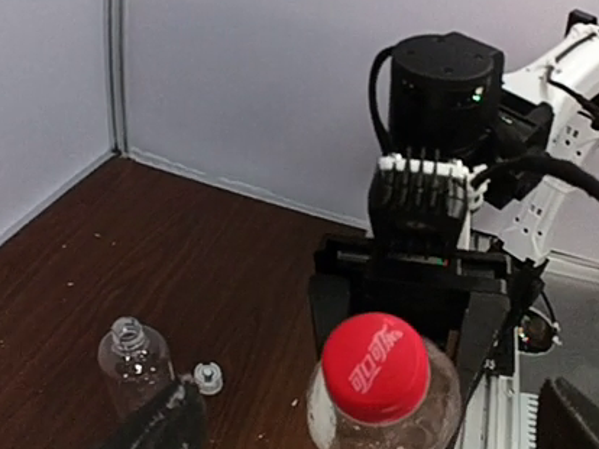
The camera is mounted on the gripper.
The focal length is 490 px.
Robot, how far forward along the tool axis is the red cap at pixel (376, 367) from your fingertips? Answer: 2.4 cm
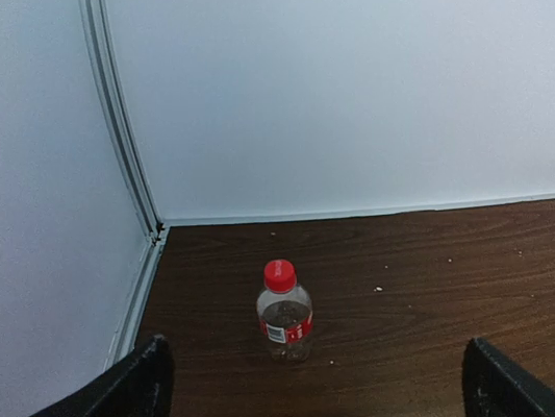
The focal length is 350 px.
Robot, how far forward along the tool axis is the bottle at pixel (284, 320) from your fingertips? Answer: 19.5 cm
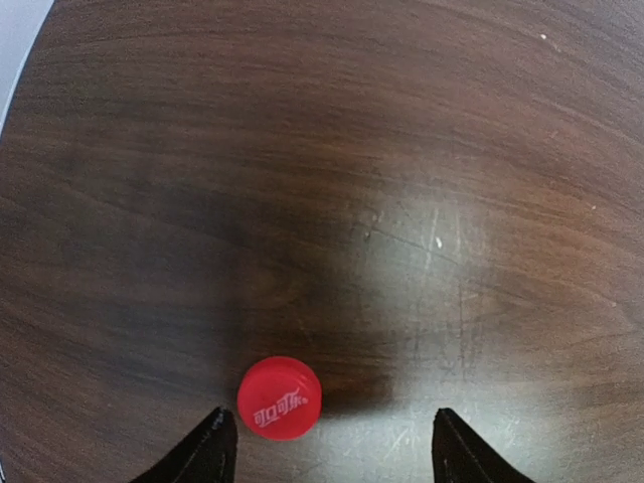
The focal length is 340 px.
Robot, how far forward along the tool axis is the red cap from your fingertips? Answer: 1.4 cm
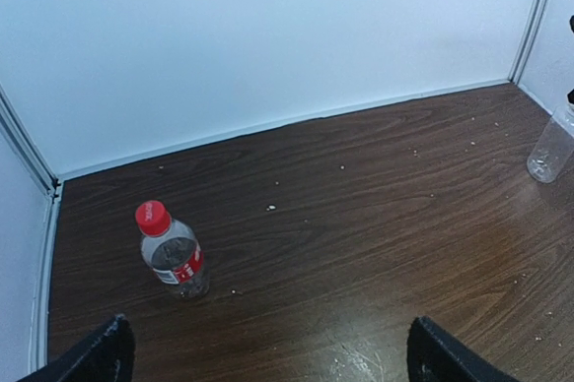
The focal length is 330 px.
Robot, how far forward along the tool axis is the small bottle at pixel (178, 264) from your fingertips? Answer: 19.1 cm
